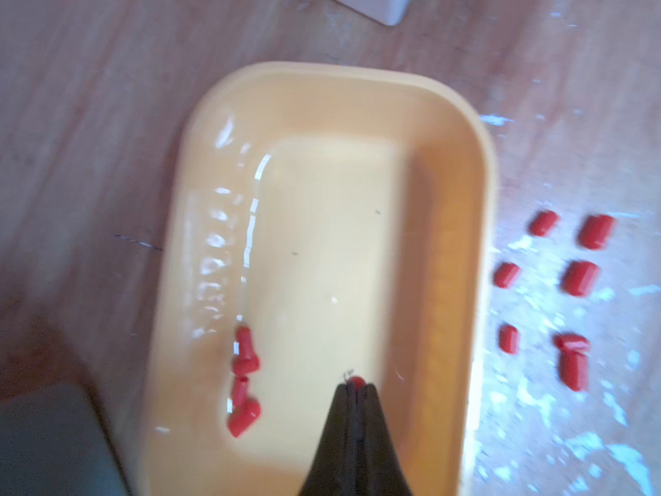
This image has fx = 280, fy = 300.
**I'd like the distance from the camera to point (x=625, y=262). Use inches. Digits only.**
7.0

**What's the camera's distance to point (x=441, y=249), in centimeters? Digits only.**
19.1

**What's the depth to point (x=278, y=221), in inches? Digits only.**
8.2

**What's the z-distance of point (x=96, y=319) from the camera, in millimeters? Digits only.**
227

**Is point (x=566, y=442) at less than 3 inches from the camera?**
No.

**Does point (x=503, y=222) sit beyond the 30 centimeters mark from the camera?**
No.

